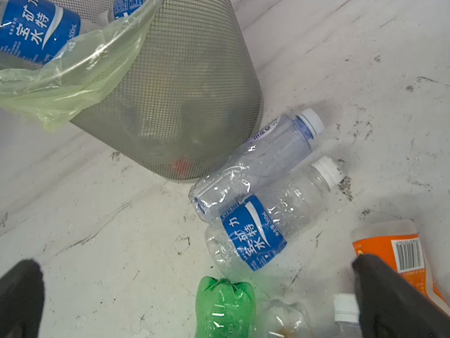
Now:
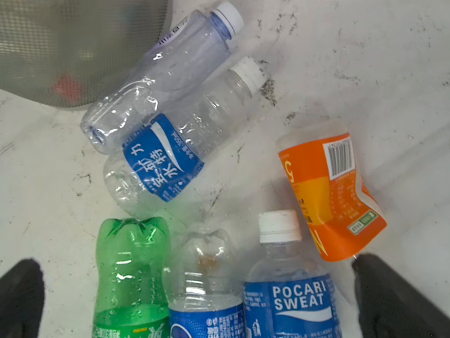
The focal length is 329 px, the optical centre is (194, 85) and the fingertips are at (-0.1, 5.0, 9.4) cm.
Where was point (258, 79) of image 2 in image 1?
[336, 176]
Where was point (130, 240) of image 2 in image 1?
[221, 300]
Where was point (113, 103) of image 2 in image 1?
[215, 182]
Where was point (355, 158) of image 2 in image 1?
[424, 259]
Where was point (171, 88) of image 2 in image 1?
[261, 174]
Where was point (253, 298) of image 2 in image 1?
out of view
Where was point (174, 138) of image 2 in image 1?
[264, 217]
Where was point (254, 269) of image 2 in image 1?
out of view
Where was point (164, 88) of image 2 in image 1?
[255, 173]
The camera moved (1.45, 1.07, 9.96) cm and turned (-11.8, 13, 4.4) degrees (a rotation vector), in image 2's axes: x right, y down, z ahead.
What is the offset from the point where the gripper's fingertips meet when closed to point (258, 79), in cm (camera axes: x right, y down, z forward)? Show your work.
Same point in image 1: (336, 176)
Lens distortion: small, but non-square pixels can throw off triangulation
Depth ~ 29.1 cm
Right of the camera = (x - centre x) * depth / focal length = (258 - 194) * 29.1 / 329 = 5.7 cm
Down from the camera = (y - centre y) * depth / focal length = (79 - 85) * 29.1 / 329 = -0.5 cm
From the fingertips = (right, down, depth) - fingertips = (5.7, -0.5, 29.1) - (-0.1, 5.0, 9.4) = (5.8, -5.5, 19.7) cm
Between the fingers? no
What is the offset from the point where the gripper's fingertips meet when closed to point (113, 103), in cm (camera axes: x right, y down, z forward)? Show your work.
Same point in image 1: (215, 182)
Lens distortion: small
Corrected for the turn = (215, 182) rotated by (11.8, -13, -4.4) degrees = (145, 113)
Disparity in x = 145 - 113 = 32 px
Pixels from centre = 145 - 194 = -49 px
Depth = (focal length * move right - pixels from centre * move ahead) / disparity = (329 * 1.45 - (-49) * 9.96) / 32 = (477.05 - (-488.04)) / 32 = 965.09 / 32 = 30.2 cm
Right of the camera = (x - centre x) * depth / focal length = (113 - 194) * 30.2 / 329 = -7.4 cm
Down from the camera = (y - centre y) * depth / focal length = (103 - 85) * 30.2 / 329 = 1.7 cm
From the fingertips = (right, down, depth) - fingertips = (-7.4, 1.7, 30.2) - (-0.1, 5.0, 9.4) = (-7.3, -3.3, 20.8) cm
Between the fingers? no
